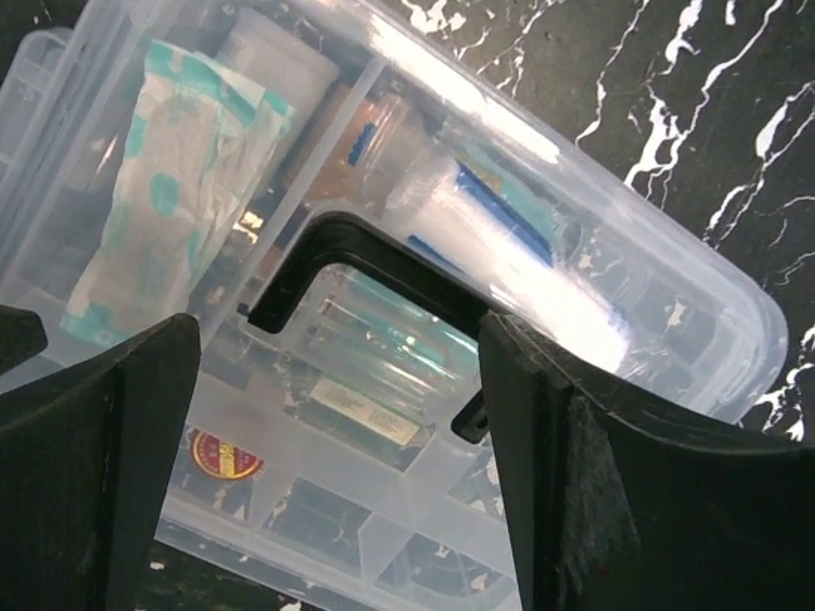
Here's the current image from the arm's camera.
<question>What is the fingertip distance to the red round label? In metres, please.</question>
<answer>0.066 metres</answer>
